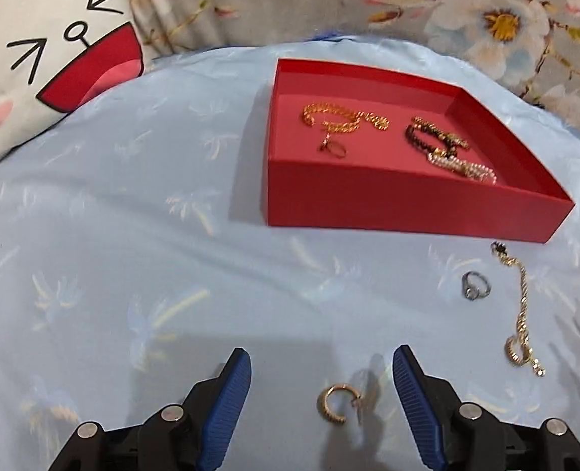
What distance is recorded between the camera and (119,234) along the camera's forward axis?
0.180m

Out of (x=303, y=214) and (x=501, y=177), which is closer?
(x=303, y=214)

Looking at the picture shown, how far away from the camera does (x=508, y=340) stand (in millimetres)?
140

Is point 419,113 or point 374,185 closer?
point 374,185

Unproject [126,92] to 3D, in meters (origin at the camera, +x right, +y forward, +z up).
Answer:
(-0.223, 0.347, 0.199)

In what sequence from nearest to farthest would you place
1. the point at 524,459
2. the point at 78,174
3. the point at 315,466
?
the point at 524,459 < the point at 315,466 < the point at 78,174

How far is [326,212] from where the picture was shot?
7.27 inches

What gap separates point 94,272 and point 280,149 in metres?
0.176

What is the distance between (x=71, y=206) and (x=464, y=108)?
1.439 feet

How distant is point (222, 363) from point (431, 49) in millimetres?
552

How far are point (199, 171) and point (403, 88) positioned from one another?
10.85 inches

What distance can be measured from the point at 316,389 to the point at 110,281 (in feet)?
0.417

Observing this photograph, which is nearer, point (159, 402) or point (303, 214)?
point (159, 402)

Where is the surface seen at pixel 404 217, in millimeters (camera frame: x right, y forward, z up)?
(72, 187, 13)

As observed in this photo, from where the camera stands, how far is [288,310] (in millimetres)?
151

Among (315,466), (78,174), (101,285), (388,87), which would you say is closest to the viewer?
(315,466)

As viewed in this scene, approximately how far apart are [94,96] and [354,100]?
1.181 feet

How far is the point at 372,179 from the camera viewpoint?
0.548 ft

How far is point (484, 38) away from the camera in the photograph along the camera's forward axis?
1.205 feet

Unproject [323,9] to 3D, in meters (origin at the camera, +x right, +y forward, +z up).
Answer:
(0.043, 0.406, 0.374)

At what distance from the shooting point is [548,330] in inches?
5.70

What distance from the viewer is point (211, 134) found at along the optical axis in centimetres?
28.3

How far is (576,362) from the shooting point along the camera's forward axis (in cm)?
12.6
